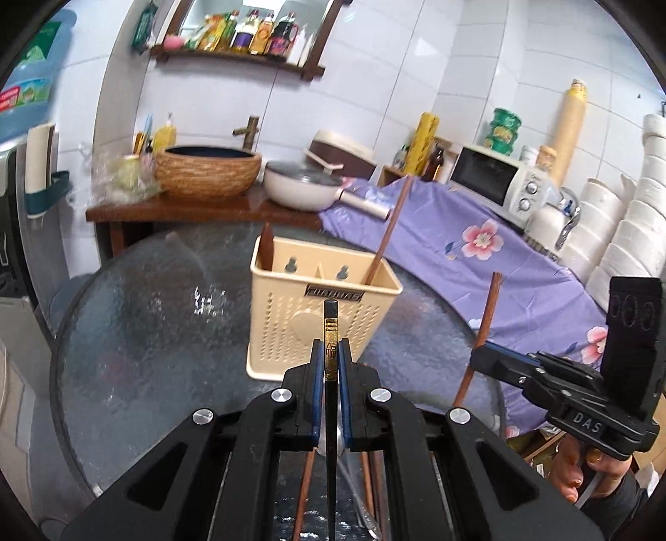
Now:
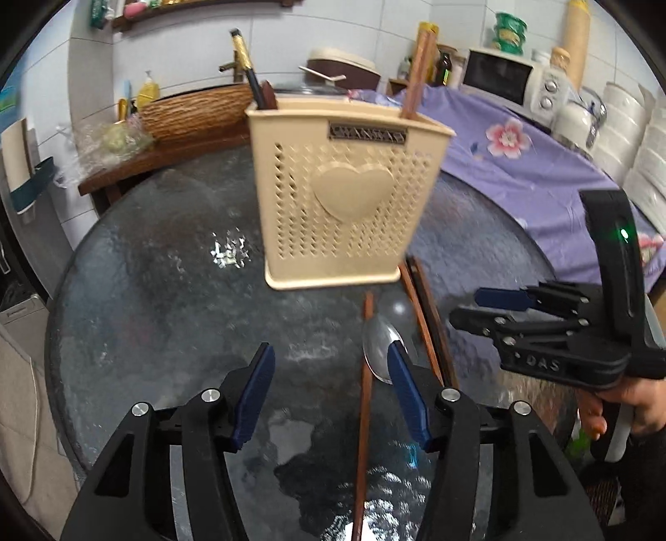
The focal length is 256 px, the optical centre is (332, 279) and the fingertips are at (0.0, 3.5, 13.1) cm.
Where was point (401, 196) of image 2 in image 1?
[355, 331]
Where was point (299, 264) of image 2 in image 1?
[273, 364]
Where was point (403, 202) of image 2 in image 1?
[355, 335]
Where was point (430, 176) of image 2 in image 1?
[378, 320]
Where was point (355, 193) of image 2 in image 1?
[319, 329]
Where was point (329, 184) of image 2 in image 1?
[302, 322]
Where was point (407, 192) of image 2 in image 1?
[359, 329]
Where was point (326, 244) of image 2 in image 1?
[296, 355]
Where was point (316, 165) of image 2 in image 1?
[295, 310]
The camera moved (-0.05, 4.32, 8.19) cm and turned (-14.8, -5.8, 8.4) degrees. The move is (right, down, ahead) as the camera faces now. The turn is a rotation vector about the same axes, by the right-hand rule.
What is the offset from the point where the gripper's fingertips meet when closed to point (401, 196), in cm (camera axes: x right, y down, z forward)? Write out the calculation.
Match in image 1: (355, 331)
Lens distortion: too large to triangulate
Depth by eye ~ 18.1 cm
Right of the camera ~ 5.3 cm
Down from the camera ~ -6.3 cm
Offset = (right, down, depth) - fingertips = (5.3, -6.3, 18.1) - (0.0, 3.5, 13.1) = (5.3, -9.8, 5.0) cm
If I closed now, would that point be between the fingertips? no
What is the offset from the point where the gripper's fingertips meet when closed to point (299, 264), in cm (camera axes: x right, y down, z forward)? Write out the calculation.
Match in image 1: (273, 364)
Lens distortion: too large to triangulate
Depth by eye ~ 21.9 cm
Right of the camera = (x - centre x) * depth / focal length = (299 - 332) * 21.9 / 256 = -2.8 cm
Down from the camera = (y - centre y) * depth / focal length = (264 - 279) * 21.9 / 256 = -1.3 cm
Offset = (right, down, depth) - fingertips = (-2.8, -1.3, 21.9) - (0.0, 3.5, 13.1) = (-2.8, -4.8, 8.8) cm
If I closed now, would that point be between the fingertips? no
